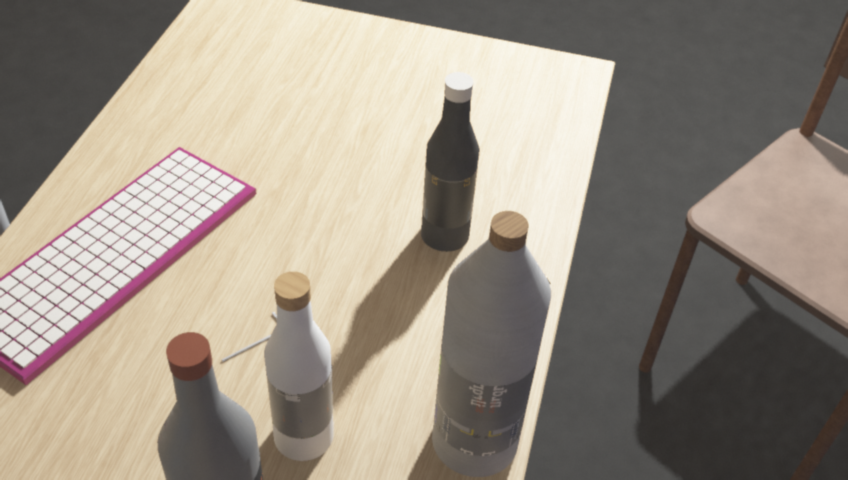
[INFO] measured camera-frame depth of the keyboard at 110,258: 109.8 centimeters
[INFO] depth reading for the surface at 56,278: 107.3 centimeters
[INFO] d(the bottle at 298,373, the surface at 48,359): 32.2 centimeters
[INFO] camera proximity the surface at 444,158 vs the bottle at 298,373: the bottle at 298,373
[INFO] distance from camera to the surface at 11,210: 234.0 centimeters
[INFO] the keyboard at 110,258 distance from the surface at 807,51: 249.9 centimeters
